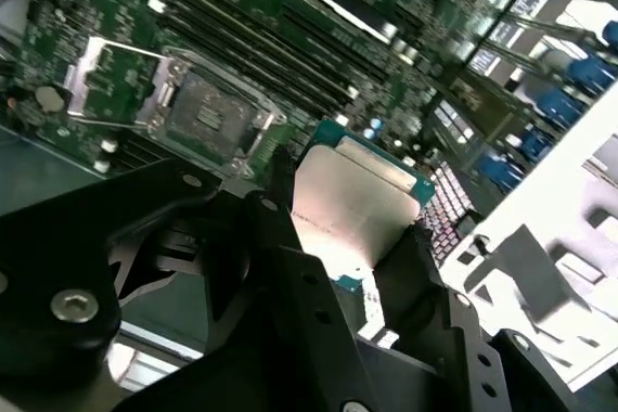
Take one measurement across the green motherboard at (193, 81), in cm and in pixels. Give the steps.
Actual span ≈ 32.2 cm
Edge pixels: (14, 81), (434, 81)
Span in pixels = 434 - 14 = 420 px
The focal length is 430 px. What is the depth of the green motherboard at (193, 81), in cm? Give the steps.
Depth = focal length * actual span / span in pixels = 430 * 32.2 / 420 = 33.0 cm
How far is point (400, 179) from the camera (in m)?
0.14
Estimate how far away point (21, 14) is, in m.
0.32
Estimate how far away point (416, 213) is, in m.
0.14
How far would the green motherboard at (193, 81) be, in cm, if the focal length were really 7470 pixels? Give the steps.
Depth = focal length * actual span / span in pixels = 7470 * 32.2 / 420 = 572.7 cm
